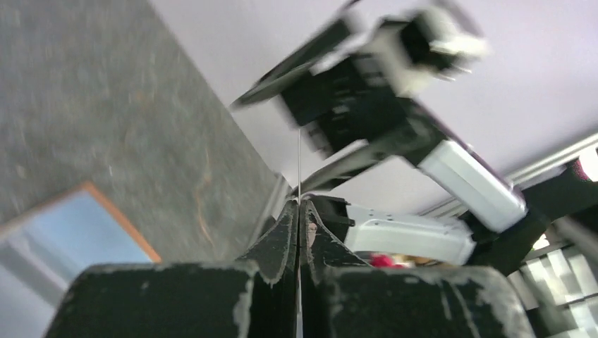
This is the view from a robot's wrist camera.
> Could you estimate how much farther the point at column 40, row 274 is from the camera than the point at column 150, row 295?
6.8 inches.
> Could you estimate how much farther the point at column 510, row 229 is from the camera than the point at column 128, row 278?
15.7 inches.
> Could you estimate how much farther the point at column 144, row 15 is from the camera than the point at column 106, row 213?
11.1 inches.
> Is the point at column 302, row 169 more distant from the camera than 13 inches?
Yes.
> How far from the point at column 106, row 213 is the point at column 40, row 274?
3.1 inches.
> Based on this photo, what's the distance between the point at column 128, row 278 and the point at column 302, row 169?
29.0 inches.
